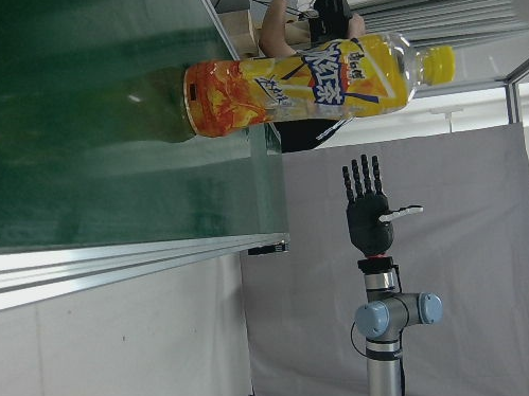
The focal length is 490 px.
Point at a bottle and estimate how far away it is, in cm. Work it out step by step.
Location: (368, 75)
Edge pixels: (314, 49), (326, 118)
Apparent span = sqrt((326 - 314)^2 + (118 - 49)^2) = 70 px
Physical span: about 5.6 cm
Depth = focal length * physical span / apparent span = 490 * 5.6 / 70 = 39.2 cm
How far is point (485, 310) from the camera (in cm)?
153.2
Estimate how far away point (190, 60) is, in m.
0.44
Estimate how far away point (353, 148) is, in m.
1.62
